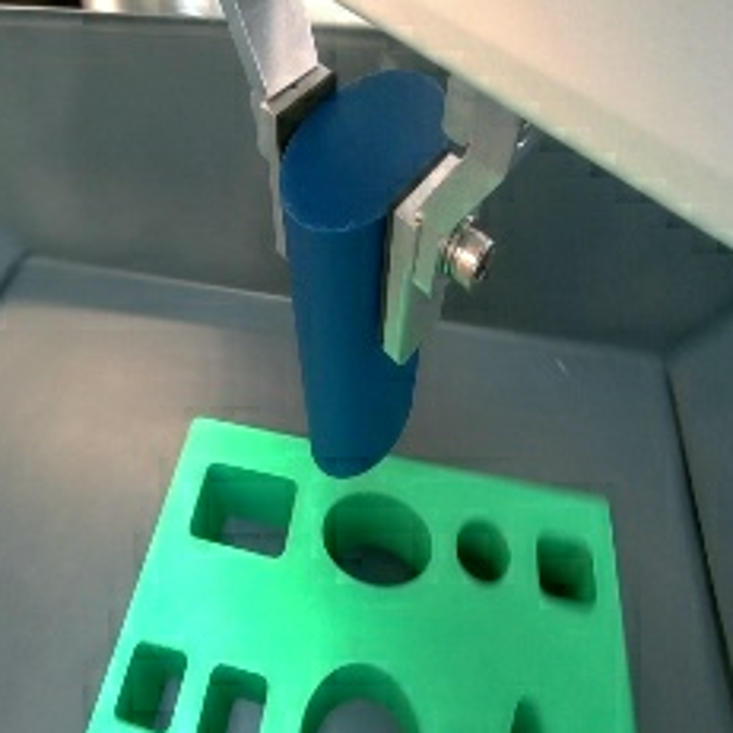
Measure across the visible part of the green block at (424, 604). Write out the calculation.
Actual span ≈ 23.0 cm
Edges: (131, 604), (617, 604)
Apparent span = 617 − 131 = 486 px
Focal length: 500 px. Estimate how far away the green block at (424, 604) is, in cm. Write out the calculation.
Depth = focal length × actual span / apparent span = 500 × 23.0 / 486 = 23.7 cm
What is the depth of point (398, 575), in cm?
28.5
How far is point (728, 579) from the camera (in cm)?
26.8
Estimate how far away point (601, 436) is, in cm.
32.9
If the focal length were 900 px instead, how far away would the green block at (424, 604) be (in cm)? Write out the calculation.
Depth = focal length × actual span / apparent span = 900 × 23.0 / 486 = 42.6 cm
